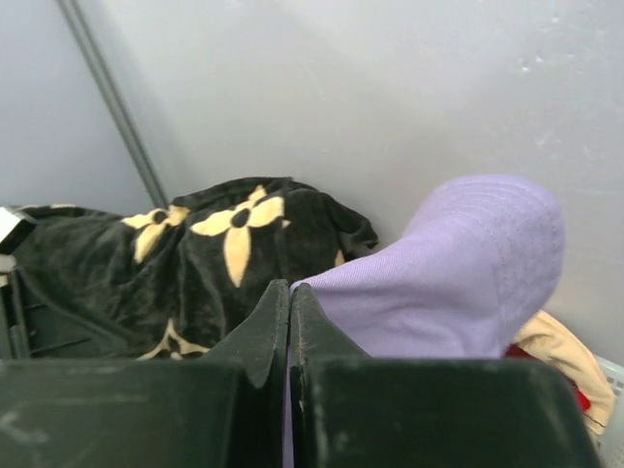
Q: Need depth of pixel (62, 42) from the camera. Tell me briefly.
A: Roughly 75.5 cm from the viewpoint.
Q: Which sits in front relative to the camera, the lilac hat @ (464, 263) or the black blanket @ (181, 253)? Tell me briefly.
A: Should be the lilac hat.
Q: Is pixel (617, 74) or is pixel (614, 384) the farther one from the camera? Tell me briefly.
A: Pixel (614, 384) is farther.
